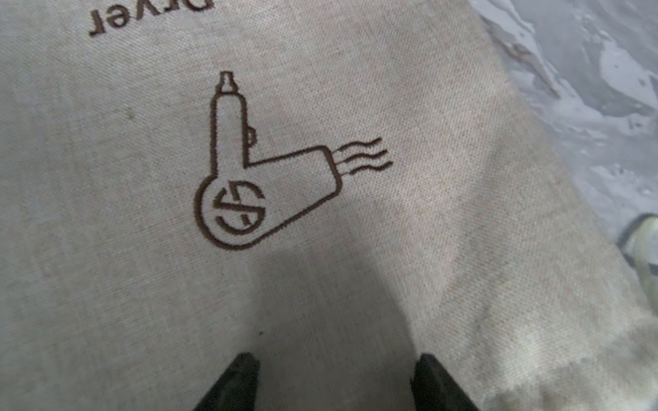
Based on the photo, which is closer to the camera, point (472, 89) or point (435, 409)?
point (435, 409)

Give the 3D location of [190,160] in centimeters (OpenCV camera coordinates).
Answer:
(-5.0, -1.5, 10.9)

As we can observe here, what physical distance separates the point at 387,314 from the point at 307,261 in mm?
32

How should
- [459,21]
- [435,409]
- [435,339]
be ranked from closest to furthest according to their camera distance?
[435,409] → [435,339] → [459,21]

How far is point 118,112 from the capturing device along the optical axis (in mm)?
111

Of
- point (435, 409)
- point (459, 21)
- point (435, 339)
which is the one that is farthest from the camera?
point (459, 21)

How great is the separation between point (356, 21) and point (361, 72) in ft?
0.068

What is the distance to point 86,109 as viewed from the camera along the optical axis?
110 millimetres

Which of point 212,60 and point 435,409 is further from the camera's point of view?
point 212,60

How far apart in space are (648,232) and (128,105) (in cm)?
20.1

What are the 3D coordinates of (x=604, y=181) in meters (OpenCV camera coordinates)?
(0.108, -0.009, 0.113)

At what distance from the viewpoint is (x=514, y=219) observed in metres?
0.107

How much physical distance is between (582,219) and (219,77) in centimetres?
14.6

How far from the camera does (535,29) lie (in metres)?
0.124

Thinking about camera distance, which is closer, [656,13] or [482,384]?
[482,384]

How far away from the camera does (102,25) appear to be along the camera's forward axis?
0.382 ft

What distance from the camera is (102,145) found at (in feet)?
0.355

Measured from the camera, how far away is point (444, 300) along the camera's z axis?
10.1 centimetres

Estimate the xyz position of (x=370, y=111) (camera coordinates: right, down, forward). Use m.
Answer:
(0.016, -0.034, 0.113)

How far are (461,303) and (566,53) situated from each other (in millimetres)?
110

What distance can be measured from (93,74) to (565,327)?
0.190 m

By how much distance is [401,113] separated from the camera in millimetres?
113

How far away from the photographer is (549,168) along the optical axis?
0.111 meters
